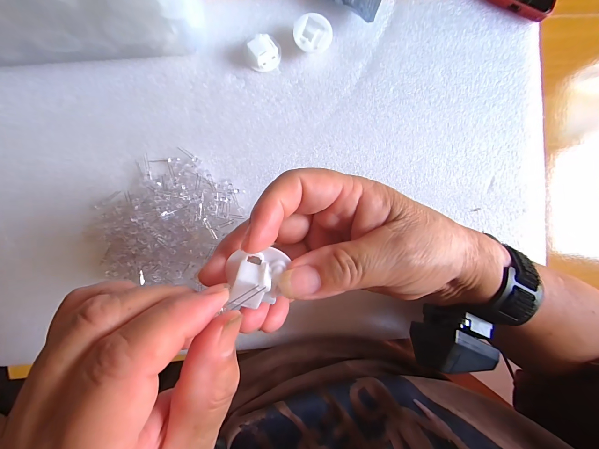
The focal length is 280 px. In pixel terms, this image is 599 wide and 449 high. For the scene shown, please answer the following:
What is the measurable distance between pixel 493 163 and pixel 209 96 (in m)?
0.27

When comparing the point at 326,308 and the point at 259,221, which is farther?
the point at 326,308

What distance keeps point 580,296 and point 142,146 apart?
36.7cm

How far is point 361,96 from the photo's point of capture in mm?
258

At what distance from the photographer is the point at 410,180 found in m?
0.26

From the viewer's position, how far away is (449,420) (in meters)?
0.18

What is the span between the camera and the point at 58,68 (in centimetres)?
24.7

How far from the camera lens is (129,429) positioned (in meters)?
0.08

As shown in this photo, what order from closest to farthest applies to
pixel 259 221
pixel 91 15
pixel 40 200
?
pixel 259 221
pixel 91 15
pixel 40 200

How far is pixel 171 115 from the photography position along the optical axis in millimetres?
251

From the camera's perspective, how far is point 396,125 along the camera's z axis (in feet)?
0.86

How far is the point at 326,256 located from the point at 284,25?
9.14 inches

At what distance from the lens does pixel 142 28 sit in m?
0.21

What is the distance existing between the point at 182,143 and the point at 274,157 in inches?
3.26

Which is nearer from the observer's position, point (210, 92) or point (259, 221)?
point (259, 221)

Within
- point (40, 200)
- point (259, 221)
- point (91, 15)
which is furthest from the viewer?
point (40, 200)

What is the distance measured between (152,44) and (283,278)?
236 mm

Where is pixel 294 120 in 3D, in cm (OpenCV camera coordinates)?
(-0.5, -9.5, 25.6)

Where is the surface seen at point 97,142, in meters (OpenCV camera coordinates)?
(-0.181, -0.073, 0.249)

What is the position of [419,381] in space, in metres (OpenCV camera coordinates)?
(0.092, 0.121, 0.215)

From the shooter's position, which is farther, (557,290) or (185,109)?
(185,109)

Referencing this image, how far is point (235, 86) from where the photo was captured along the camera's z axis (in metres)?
0.25

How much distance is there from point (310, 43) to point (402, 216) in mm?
188
